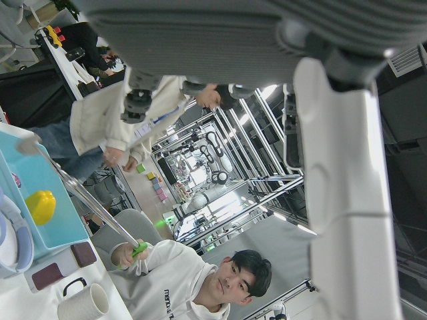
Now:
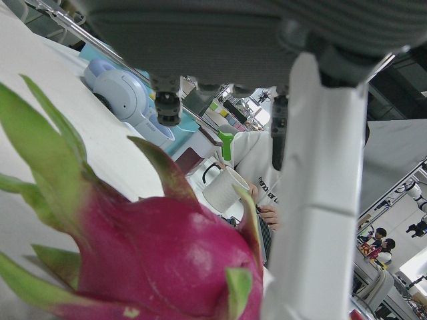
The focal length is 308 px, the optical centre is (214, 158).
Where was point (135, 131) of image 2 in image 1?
out of view
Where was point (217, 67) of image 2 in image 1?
on the gripper
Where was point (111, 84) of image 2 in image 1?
out of view
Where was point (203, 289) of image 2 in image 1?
out of view
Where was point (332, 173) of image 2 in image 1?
moved
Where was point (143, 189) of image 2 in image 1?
out of view
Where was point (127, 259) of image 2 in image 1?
out of view
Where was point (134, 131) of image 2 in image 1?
out of view
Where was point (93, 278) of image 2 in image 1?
out of view
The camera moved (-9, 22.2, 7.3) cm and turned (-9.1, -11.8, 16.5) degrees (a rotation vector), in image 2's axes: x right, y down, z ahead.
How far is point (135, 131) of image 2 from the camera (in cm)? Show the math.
Same point in image 1: out of view, so can't triangulate
Depth ≈ 50.8 cm
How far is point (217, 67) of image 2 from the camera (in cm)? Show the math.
Same point in image 1: it moves with the camera, so can't triangulate
Depth ≈ 9.2 cm
